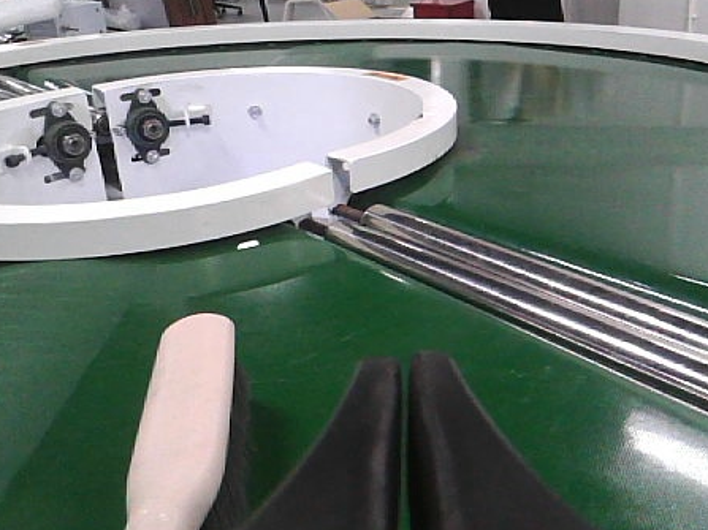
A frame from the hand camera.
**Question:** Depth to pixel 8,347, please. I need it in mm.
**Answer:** About 517 millimetres.

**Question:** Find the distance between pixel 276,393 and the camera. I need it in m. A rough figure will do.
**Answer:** 0.45 metres, roughly.

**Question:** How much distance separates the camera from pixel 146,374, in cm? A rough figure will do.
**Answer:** 48 centimetres from the camera.

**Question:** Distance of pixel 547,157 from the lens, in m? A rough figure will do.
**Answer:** 0.82 metres or so.

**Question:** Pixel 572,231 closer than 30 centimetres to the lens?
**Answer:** No.

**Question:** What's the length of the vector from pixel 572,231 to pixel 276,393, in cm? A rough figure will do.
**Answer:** Roughly 30 centimetres.

